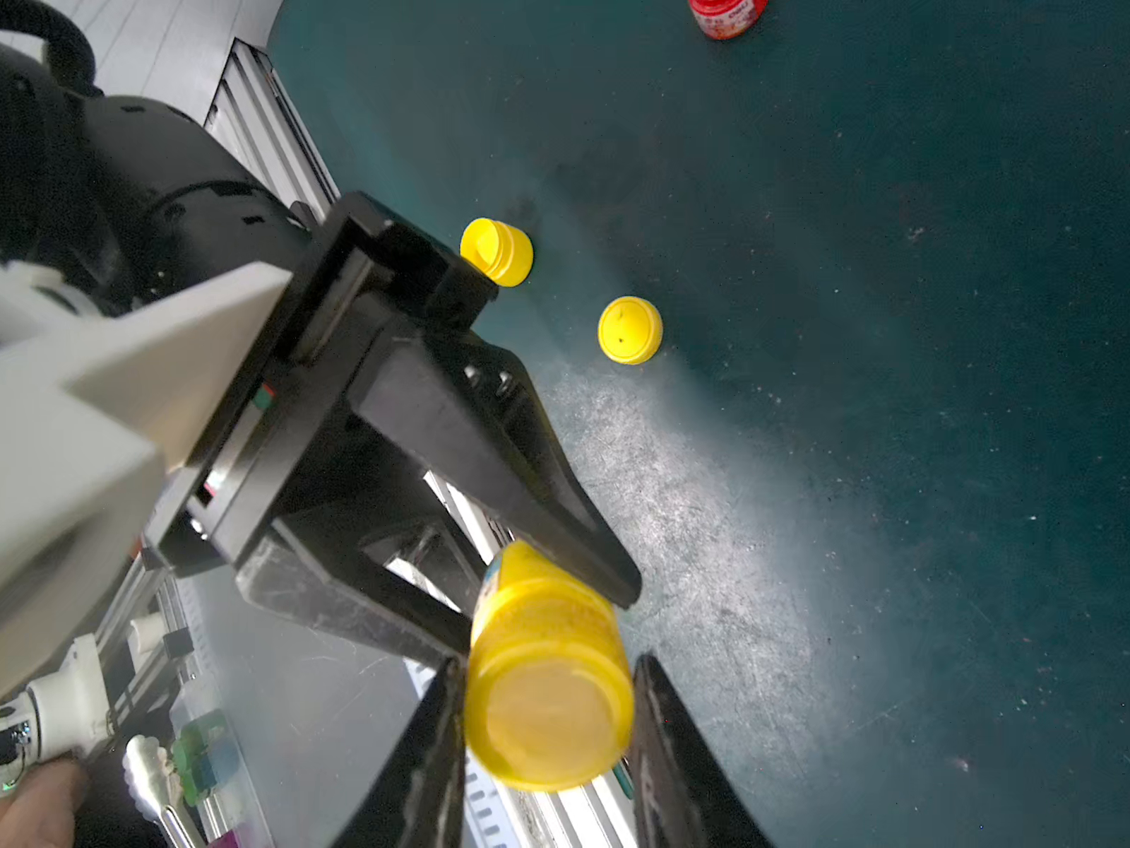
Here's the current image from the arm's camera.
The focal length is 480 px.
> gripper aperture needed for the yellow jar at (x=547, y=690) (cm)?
About 2.7 cm.
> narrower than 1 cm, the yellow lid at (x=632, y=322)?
No.
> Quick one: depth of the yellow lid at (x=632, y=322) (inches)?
About 9.9 in.
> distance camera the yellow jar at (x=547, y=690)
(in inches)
About 3.1 in.
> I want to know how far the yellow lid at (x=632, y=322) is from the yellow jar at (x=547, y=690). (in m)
About 0.199 m.
